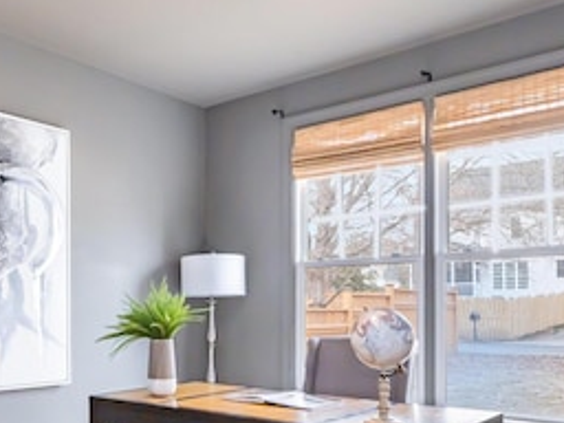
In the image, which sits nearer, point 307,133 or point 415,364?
point 415,364

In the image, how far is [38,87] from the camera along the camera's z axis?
141 inches

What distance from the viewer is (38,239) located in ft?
11.1

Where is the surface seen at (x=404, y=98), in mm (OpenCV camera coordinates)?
(669, -628, 4023)

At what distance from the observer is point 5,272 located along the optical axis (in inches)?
125

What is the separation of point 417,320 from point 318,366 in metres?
0.91

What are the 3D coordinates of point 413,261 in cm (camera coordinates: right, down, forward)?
(73, 31, 389)

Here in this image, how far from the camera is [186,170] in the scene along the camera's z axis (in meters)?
4.63

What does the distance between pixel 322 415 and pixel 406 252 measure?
187cm

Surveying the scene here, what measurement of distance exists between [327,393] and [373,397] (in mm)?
234

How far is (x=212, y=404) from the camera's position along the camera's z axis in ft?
7.84

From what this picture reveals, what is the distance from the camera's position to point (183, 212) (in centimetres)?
456

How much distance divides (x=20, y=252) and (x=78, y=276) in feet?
1.55

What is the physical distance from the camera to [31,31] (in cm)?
343

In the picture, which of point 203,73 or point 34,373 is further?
point 203,73

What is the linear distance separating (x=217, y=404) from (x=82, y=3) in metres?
2.09

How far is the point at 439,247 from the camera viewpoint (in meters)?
3.80

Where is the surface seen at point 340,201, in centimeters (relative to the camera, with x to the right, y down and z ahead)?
(34, -4, 424)

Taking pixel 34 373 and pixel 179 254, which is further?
pixel 179 254

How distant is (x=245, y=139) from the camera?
4.64m

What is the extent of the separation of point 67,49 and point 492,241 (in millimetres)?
2619
